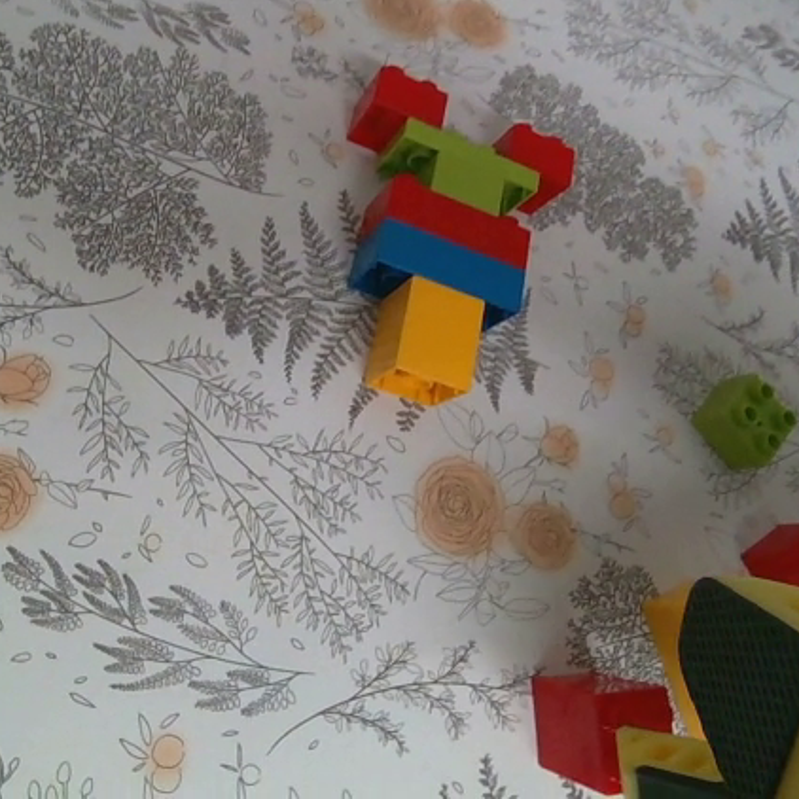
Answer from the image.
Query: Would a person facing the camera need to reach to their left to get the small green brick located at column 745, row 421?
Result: Yes.
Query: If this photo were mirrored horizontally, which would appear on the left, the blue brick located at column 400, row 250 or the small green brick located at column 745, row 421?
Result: The small green brick.
